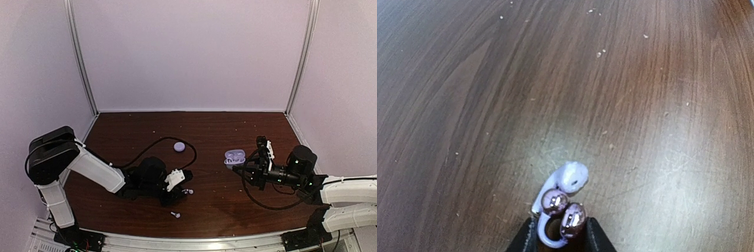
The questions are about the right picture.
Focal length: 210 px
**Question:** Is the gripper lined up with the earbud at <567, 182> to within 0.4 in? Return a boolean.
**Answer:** false

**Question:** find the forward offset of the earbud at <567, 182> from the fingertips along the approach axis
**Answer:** about 10 mm

